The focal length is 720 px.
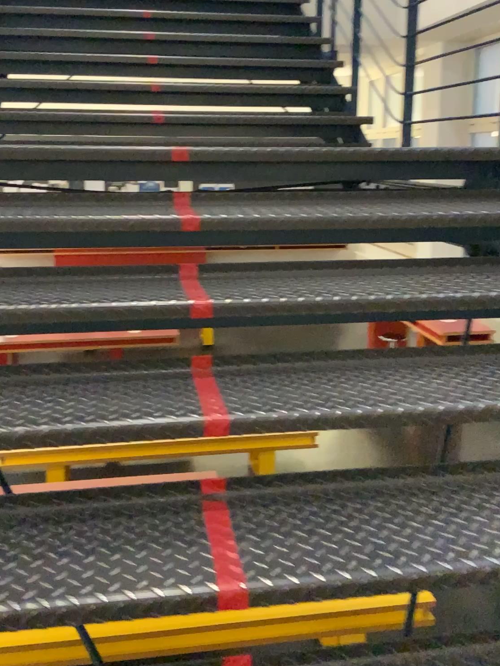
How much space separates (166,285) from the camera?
180 cm

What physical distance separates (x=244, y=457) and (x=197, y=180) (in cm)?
105

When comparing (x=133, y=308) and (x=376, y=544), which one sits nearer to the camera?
(x=376, y=544)

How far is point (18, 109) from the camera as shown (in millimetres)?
3569

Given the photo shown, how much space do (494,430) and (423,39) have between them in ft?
7.29

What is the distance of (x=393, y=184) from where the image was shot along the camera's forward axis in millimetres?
2314

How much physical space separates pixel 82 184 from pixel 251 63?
8.37ft

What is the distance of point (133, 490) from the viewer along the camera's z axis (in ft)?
4.73

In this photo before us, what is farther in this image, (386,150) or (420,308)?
(386,150)

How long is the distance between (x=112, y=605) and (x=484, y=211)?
1.62 metres

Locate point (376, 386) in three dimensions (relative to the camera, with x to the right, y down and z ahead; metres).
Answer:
(0.28, 0.12, 1.58)

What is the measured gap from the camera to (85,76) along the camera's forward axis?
398 centimetres

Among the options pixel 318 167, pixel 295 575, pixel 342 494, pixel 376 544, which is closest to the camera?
pixel 295 575

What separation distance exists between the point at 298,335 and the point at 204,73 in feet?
9.32

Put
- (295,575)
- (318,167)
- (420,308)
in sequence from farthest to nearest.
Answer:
(318,167) → (420,308) → (295,575)

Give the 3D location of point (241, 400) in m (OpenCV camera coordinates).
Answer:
(-0.02, 0.14, 1.52)

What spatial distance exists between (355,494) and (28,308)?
32.4 inches

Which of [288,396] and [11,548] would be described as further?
[288,396]

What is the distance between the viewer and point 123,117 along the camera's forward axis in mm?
3646

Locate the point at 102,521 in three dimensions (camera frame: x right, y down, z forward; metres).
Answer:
(-0.27, 0.35, 1.35)

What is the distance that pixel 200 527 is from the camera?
52.4 inches

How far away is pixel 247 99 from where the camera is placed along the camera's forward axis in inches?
156

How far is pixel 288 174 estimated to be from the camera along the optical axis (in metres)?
2.30
